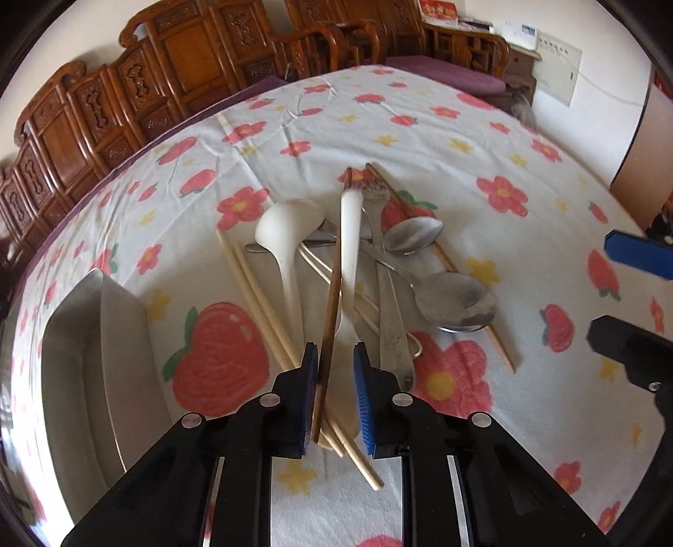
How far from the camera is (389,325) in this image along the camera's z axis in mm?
140

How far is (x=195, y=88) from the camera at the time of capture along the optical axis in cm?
69.8

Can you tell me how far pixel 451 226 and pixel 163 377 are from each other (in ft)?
0.78

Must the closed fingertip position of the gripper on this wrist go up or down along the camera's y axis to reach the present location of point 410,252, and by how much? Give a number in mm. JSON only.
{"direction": "up", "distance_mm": 57}

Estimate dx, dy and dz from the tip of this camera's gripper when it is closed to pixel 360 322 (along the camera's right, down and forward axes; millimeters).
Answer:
(14, -14, 18)

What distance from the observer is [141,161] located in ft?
1.15

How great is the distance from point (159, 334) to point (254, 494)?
170 millimetres

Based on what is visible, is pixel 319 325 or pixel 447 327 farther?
pixel 319 325

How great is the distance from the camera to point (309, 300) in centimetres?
16.2

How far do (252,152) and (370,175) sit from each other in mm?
153

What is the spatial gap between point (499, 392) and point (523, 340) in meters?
0.04

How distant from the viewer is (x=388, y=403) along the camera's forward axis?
0.251 feet

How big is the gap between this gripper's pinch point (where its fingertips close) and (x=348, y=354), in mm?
13

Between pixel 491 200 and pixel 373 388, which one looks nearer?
pixel 373 388

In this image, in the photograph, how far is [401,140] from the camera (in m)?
0.24

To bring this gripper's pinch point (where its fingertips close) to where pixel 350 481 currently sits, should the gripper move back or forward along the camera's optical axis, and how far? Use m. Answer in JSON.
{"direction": "back", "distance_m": 0.024}

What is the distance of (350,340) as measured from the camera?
0.14 meters

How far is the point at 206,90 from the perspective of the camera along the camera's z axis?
72.7 centimetres

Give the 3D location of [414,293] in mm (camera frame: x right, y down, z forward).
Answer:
(47, 4, 152)

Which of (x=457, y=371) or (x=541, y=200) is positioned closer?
(x=457, y=371)

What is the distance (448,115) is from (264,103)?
1.020 feet

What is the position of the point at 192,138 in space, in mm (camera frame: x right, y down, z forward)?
(-247, -256, 342)

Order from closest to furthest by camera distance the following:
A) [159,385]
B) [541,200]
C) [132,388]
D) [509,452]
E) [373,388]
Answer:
1. [509,452]
2. [373,388]
3. [132,388]
4. [159,385]
5. [541,200]

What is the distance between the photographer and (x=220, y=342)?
155mm

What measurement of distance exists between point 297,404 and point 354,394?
58 mm

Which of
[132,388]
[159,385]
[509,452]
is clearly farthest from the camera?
[159,385]

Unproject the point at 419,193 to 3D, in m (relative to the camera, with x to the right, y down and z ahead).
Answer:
(0.069, -0.077, 0.198)
